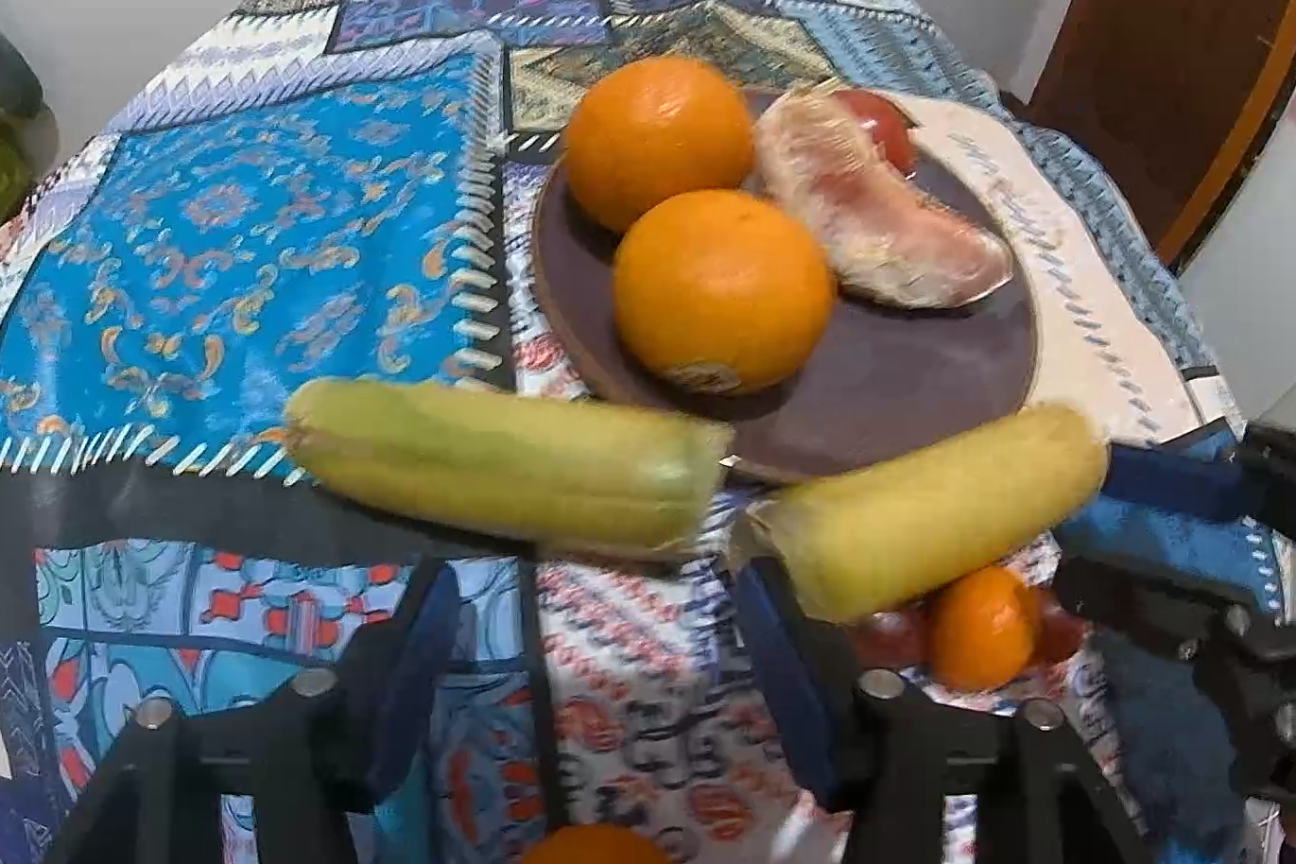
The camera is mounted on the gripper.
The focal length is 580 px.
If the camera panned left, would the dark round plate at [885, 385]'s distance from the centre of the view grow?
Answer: Yes.
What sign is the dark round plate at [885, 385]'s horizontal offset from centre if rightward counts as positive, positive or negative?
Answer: Positive.
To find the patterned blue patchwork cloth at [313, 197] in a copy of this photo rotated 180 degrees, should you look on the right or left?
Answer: Right.
